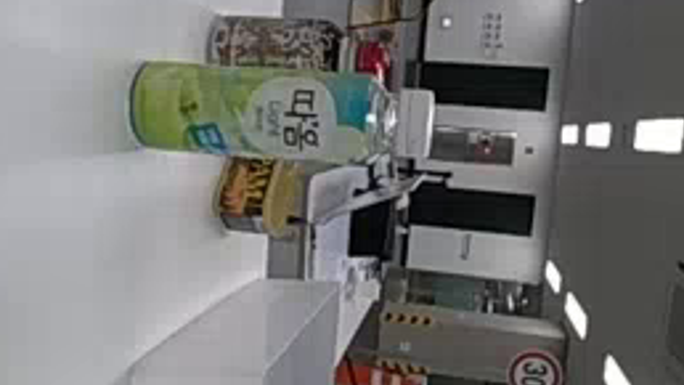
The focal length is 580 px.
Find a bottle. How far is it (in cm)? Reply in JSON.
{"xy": [300, 115], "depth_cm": 32.5}
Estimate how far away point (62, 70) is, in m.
0.286
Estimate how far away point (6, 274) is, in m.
0.263
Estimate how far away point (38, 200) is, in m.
0.278
